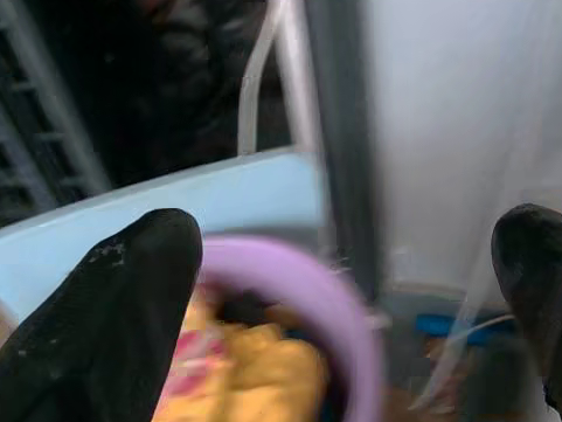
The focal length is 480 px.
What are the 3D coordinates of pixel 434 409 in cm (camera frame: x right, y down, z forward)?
(28.8, 37.5, 87.0)

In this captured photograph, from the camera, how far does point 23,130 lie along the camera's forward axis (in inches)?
43.32

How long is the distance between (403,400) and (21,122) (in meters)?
1.003

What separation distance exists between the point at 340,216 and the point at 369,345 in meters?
0.569

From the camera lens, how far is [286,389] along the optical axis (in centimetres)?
38.8

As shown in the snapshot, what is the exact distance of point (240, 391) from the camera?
394mm

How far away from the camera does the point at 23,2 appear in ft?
3.096

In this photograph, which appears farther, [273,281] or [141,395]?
[273,281]

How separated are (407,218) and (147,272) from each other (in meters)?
0.885

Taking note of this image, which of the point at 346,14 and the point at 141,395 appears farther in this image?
the point at 346,14

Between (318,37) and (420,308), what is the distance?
0.597 meters

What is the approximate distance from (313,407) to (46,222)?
11.46 inches

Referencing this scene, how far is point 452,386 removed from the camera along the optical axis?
0.868m

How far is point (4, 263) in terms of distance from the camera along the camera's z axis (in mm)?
463

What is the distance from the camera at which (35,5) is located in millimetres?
961

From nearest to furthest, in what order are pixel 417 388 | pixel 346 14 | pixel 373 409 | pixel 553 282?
pixel 553 282 → pixel 373 409 → pixel 346 14 → pixel 417 388

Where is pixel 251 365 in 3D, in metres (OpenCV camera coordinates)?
(-0.024, 0.133, 0.412)

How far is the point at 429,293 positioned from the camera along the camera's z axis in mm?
989

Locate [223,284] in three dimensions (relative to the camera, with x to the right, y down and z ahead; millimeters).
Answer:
(-56, 74, 482)

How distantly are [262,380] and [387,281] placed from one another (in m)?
0.691

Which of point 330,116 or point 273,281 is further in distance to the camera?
point 330,116

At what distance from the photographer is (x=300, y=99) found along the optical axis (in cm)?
86.6

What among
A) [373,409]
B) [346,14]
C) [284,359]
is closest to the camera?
[373,409]
